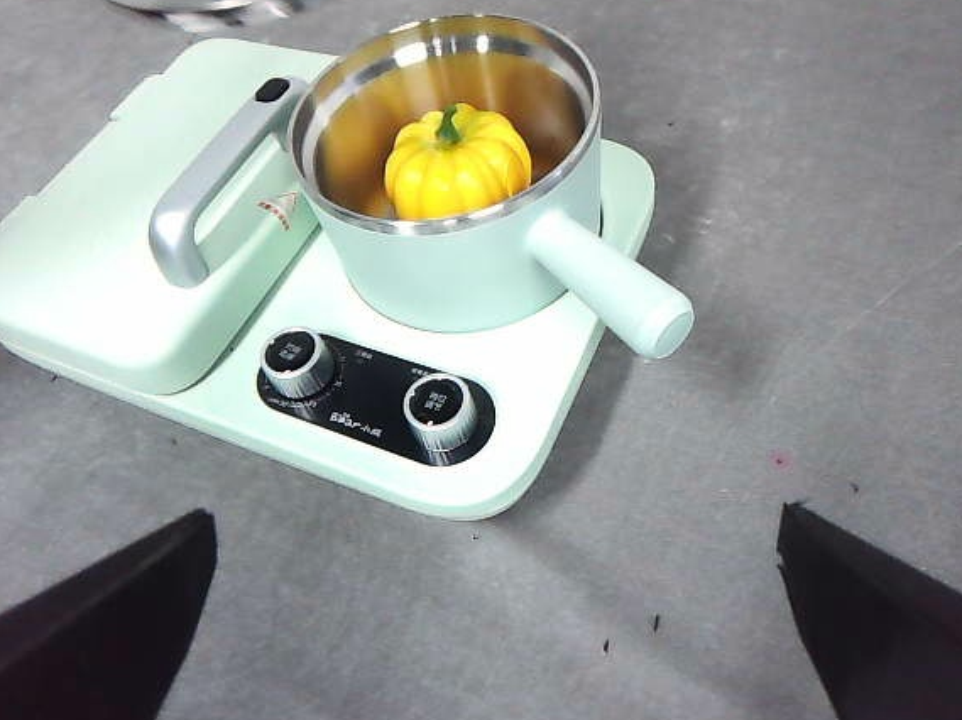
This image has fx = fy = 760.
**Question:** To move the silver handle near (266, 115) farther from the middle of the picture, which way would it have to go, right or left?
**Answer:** left

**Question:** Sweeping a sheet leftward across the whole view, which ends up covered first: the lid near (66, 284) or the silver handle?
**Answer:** the silver handle

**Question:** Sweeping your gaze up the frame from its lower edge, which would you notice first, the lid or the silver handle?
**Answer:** the lid

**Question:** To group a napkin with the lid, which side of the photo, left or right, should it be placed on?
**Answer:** left

